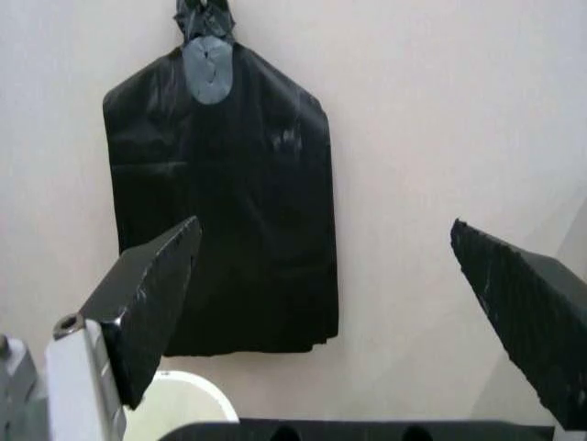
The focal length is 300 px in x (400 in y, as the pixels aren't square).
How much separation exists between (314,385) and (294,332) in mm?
135

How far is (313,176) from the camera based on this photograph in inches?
16.65

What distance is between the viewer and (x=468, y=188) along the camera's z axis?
0.450m

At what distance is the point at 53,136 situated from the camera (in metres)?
0.499

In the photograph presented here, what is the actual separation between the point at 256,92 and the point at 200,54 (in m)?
0.079

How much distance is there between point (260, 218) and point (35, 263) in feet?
1.534

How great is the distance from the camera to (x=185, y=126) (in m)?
0.406

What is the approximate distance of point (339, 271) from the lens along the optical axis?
0.503m

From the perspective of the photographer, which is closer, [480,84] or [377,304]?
[480,84]

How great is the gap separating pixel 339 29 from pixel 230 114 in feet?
0.581

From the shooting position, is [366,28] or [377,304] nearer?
[366,28]

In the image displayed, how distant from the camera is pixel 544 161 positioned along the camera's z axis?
0.430 m

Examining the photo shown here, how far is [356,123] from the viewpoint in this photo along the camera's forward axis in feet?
1.459

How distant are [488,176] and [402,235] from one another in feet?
0.457

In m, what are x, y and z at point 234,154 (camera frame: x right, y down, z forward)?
(-0.078, -0.070, 0.414)

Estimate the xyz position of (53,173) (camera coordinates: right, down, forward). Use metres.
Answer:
(-0.413, -0.063, 0.515)

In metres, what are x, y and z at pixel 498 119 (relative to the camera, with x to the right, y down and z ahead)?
(0.298, -0.109, 0.423)

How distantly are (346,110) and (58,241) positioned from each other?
1.785 ft

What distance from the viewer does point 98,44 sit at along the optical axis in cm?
45.6

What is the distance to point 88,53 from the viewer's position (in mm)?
461

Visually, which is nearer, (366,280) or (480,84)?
(480,84)
